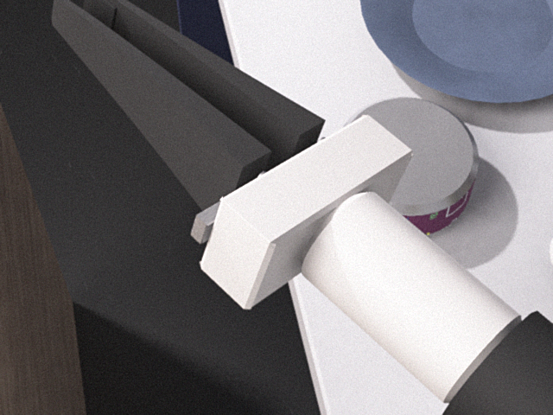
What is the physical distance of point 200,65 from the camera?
41.7 cm

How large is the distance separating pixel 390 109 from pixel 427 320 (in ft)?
0.974

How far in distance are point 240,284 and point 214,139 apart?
5.4 centimetres

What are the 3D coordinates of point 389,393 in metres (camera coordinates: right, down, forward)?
(0.062, 0.103, 0.577)

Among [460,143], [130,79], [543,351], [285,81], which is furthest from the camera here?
[285,81]

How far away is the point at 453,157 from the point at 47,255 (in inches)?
26.76

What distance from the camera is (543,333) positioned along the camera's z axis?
0.350 m

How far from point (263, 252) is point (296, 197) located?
26 mm

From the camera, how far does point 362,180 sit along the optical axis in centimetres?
38.6

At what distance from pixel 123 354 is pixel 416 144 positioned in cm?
80.7

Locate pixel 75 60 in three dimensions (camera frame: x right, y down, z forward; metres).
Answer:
(-0.306, -0.225, 1.598)

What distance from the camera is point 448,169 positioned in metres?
0.612

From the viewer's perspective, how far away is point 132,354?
52.92 inches

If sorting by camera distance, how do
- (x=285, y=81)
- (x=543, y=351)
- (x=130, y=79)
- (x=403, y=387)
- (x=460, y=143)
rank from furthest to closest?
1. (x=285, y=81)
2. (x=460, y=143)
3. (x=403, y=387)
4. (x=130, y=79)
5. (x=543, y=351)

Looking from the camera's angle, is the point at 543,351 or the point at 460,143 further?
the point at 460,143

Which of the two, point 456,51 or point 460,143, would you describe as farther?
point 456,51

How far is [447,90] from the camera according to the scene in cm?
66.2

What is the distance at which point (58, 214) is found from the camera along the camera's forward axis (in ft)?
4.769

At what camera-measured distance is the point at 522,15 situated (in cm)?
71.6

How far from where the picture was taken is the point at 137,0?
166.2 centimetres

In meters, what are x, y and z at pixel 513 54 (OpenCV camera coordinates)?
(0.158, -0.102, 0.698)

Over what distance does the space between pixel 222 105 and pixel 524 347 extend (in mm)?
154
